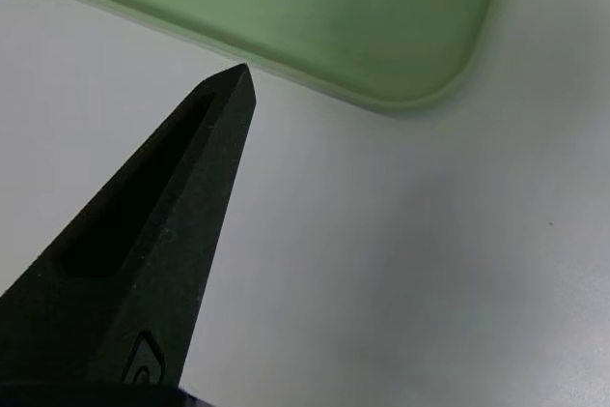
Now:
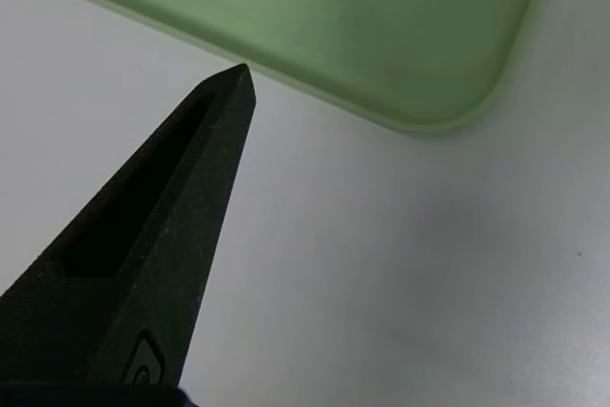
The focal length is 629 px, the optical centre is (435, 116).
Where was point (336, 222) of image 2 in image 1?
[318, 200]
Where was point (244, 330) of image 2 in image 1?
[229, 310]
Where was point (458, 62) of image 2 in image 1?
[431, 44]
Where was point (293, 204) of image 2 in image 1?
[276, 185]
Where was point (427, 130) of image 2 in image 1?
[403, 109]
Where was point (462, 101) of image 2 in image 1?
[436, 80]
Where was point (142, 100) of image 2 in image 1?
[128, 91]
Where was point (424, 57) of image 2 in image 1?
[399, 41]
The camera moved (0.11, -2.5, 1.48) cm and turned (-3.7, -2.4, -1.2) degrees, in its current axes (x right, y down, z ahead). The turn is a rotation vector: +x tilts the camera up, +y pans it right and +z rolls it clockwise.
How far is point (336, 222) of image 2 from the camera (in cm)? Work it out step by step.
Match in image 1: (318, 200)
Lens distortion: small
Without the rotation = (318, 200) rotated by (3.7, 2.4, 1.2) degrees = (344, 156)
Parallax in y = 156 - 222 = -66 px
Pixels from centre = 156 - 116 = 40 px
Depth = (focal length * move down - pixels from centre * move ahead) / parallax = (629 * (-2.5) - 40 * 1.48) / (-66) = (-1572.5 - 59.2) / (-66) = -1631.7 / (-66) = 24.7 cm
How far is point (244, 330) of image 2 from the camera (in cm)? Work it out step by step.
Match in image 1: (229, 310)
Lens distortion: small
Without the rotation = (229, 310) rotated by (3.7, 2.4, 1.2) degrees = (258, 260)
Parallax in y = 260 - 330 = -70 px
Pixels from centre = 260 - 116 = 144 px
Depth = (focal length * move down - pixels from centre * move ahead) / parallax = (629 * (-2.5) - 144 * 1.48) / (-70) = (-1572.5 - 213.12) / (-70) = -1785.62 / (-70) = 25.5 cm
